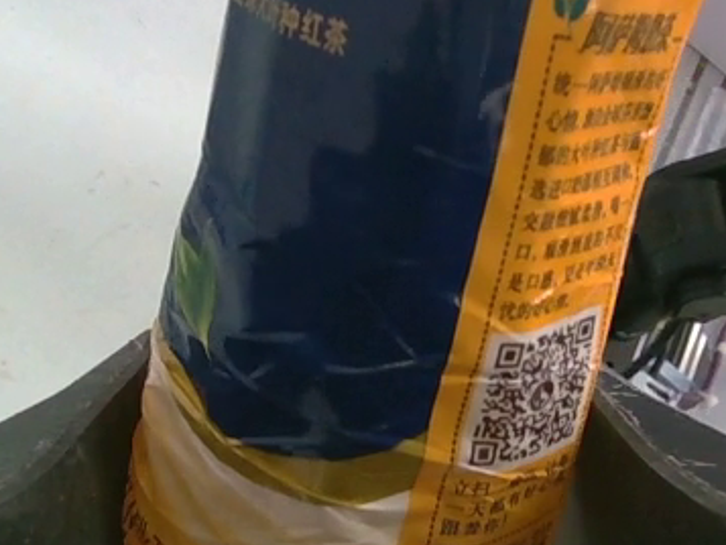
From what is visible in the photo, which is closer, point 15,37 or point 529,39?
point 529,39

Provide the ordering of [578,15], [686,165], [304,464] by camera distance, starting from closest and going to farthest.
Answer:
[578,15], [304,464], [686,165]

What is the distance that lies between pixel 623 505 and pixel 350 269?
4.3cm

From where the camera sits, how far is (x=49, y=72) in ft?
1.545

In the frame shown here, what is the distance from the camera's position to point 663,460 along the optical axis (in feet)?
0.281

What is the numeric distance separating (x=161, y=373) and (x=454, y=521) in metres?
0.042

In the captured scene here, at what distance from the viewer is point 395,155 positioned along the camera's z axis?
0.260 ft

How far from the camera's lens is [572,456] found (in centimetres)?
10.4

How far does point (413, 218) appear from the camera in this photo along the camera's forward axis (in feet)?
0.266

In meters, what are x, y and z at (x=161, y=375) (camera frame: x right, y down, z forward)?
(-0.027, 0.014, 0.106)

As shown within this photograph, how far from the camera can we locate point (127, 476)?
0.376 feet

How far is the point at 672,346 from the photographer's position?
57.7cm

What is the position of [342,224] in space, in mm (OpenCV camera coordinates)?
(-2, -5, 84)

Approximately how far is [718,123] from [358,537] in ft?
2.352

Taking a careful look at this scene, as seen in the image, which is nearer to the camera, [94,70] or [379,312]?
[379,312]

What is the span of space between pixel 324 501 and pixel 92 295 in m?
0.367

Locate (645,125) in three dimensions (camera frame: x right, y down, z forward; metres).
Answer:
(0.030, -0.016, 0.083)

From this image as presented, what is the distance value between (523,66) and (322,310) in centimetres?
3.3

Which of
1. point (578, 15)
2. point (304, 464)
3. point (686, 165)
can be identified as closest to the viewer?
point (578, 15)

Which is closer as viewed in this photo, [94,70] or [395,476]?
[395,476]

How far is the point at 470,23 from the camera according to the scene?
0.240 ft

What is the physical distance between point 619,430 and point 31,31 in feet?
1.559

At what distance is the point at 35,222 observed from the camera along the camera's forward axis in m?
0.435
